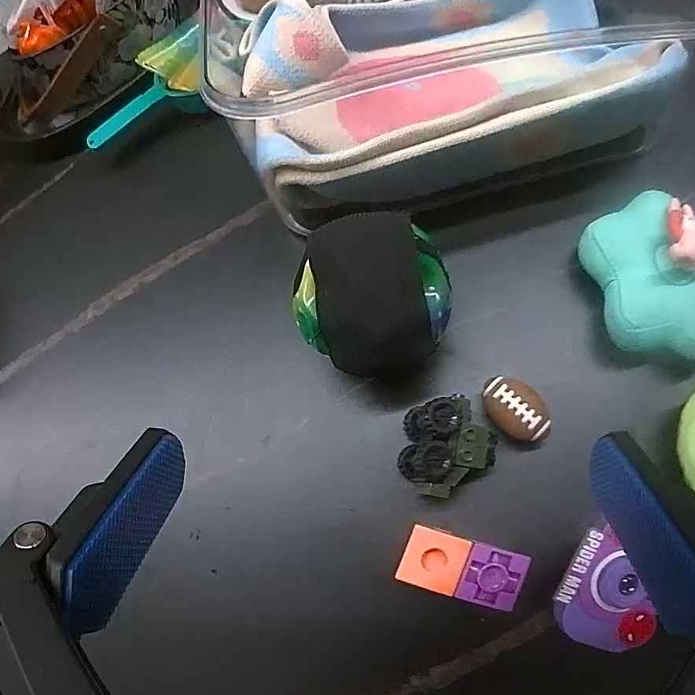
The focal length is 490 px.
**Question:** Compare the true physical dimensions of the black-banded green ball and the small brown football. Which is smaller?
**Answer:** The small brown football.

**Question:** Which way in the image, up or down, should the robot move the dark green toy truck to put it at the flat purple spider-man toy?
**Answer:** Down.

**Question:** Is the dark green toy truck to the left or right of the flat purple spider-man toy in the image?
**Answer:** Left.

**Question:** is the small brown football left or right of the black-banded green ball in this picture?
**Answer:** Right.

